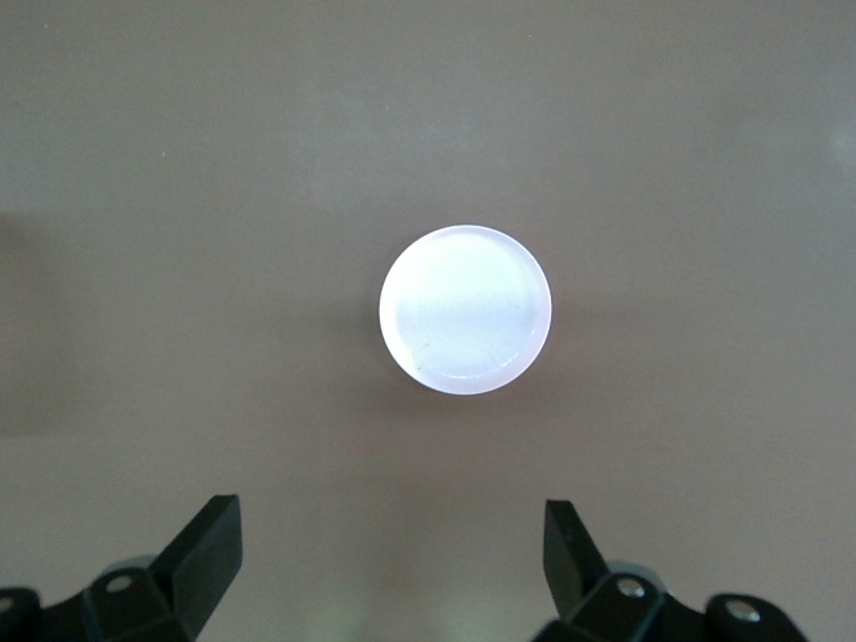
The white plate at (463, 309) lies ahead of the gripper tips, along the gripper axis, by 41 centimetres.
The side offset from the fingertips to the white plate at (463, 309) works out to 5 centimetres to the right.
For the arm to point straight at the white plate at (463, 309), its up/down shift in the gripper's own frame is 3 centimetres up.
